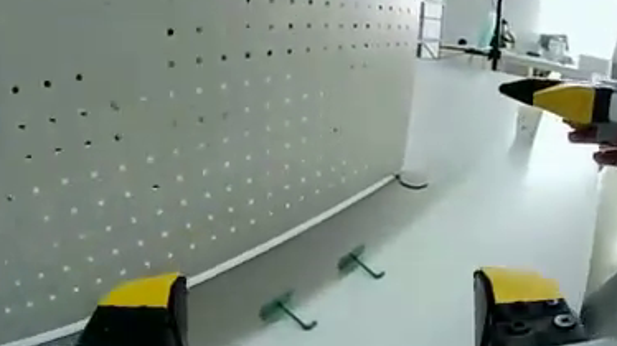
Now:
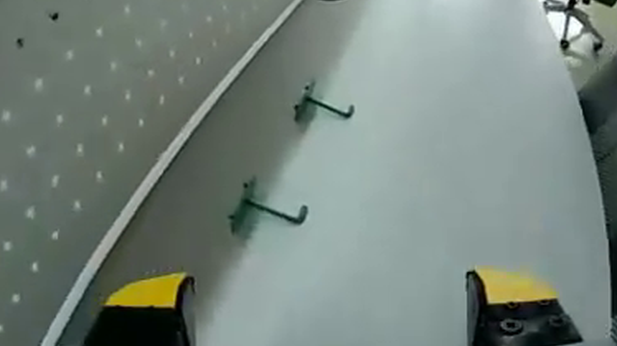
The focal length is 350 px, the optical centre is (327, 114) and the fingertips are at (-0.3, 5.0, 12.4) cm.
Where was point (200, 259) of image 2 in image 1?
[221, 329]
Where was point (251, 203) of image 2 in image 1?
[282, 305]
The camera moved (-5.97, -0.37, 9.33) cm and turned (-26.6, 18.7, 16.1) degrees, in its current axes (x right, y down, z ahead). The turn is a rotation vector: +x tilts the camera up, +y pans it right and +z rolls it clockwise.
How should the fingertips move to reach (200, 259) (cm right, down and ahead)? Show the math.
Same point in image 1: (221, 329)
Lens distortion: too large to triangulate
Depth ≈ 20.2 cm
Right of the camera ≈ -8.2 cm
Down from the camera ≈ 9.4 cm
From the fingertips = (right, down, depth) - fingertips = (-8.2, 9.4, 20.2) - (-0.3, 5.0, 12.4) = (-7.9, 4.4, 7.8) cm
Would the fingertips close on that exact spot? no
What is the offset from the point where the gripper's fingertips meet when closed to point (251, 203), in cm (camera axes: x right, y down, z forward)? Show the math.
Same point in image 1: (282, 305)
Lens distortion: too large to triangulate
Depth ≈ 22.5 cm
Right of the camera ≈ -5.0 cm
Down from the camera ≈ 5.9 cm
From the fingertips = (right, down, depth) - fingertips = (-5.0, 5.9, 22.5) - (-0.3, 5.0, 12.4) = (-4.7, 0.9, 10.1) cm
Would the fingertips close on that exact spot? no
